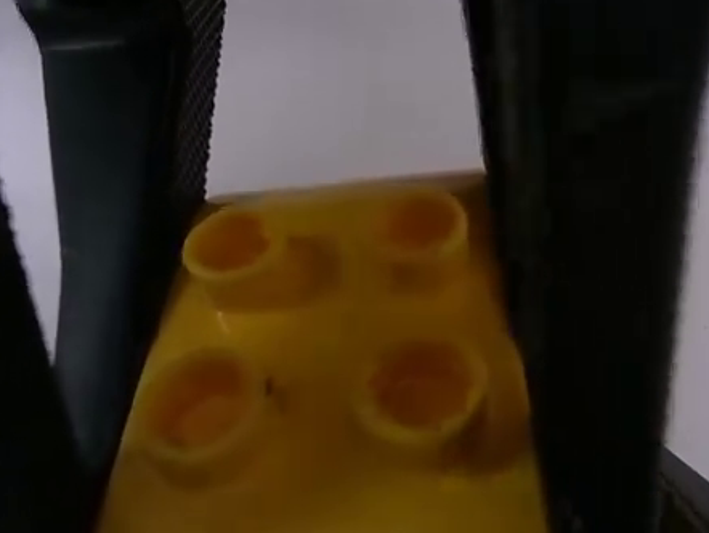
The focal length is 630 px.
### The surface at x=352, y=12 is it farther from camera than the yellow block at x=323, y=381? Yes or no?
Yes.

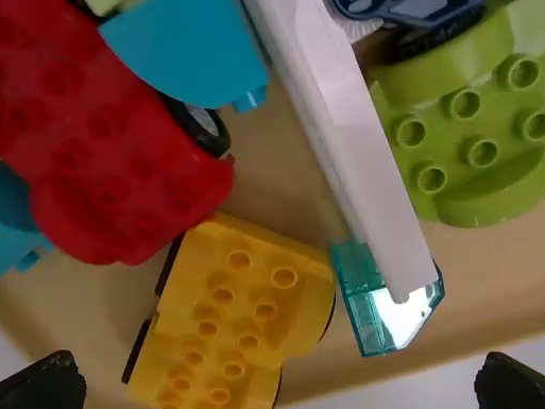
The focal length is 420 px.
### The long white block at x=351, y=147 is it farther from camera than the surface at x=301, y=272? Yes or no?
No.

